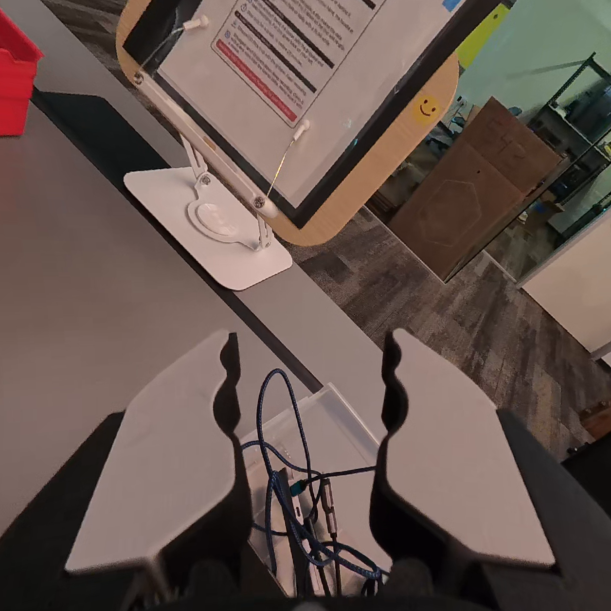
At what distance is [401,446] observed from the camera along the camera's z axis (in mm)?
79

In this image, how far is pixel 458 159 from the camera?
252.7 centimetres

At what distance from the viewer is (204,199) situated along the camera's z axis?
61.9cm

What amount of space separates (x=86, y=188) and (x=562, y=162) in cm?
250.0

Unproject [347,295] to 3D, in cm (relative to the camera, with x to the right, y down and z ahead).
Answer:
(22.2, -3.7, 205.0)

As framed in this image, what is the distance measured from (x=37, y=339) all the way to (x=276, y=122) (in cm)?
31.3

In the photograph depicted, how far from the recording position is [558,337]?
339.8cm

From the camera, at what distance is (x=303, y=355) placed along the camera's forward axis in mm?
521

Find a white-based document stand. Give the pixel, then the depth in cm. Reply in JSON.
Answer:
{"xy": [303, 40], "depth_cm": 42.1}

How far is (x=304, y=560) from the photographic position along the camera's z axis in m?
0.310

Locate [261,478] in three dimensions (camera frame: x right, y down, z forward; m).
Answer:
(-0.043, 0.176, 0.375)

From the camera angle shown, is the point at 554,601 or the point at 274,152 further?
the point at 274,152

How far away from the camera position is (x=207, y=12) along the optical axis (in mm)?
452

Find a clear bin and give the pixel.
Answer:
(333, 414)

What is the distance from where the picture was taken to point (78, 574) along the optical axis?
56mm

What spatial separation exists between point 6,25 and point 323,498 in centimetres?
60.0

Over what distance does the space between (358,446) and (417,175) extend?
332.1 centimetres
